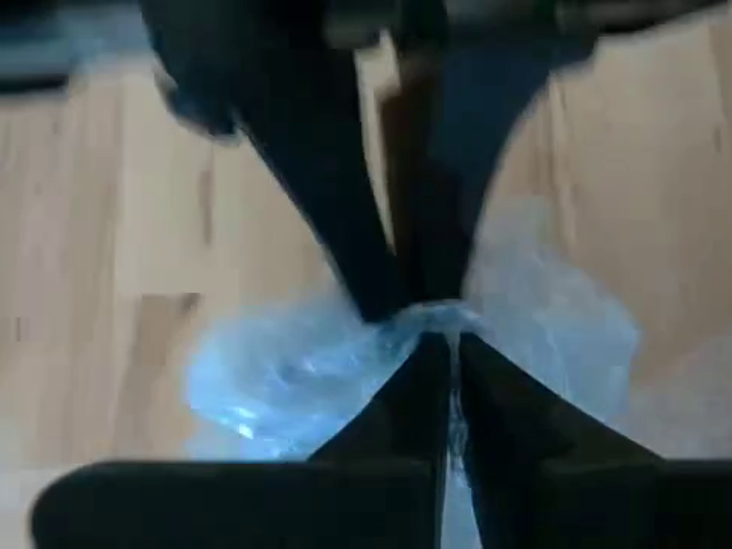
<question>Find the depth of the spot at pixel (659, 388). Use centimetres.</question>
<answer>21.5 centimetres from the camera.</answer>
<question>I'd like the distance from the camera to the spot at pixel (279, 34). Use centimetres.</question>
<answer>Estimated at 8.0 centimetres.</answer>
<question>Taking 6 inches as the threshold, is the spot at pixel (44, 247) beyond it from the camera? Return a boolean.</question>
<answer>True</answer>
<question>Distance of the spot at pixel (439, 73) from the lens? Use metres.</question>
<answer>0.090 metres or so.</answer>
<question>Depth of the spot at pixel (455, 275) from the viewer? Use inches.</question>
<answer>It's roughly 4.3 inches from the lens.</answer>
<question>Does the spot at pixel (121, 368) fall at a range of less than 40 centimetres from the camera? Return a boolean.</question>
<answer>True</answer>
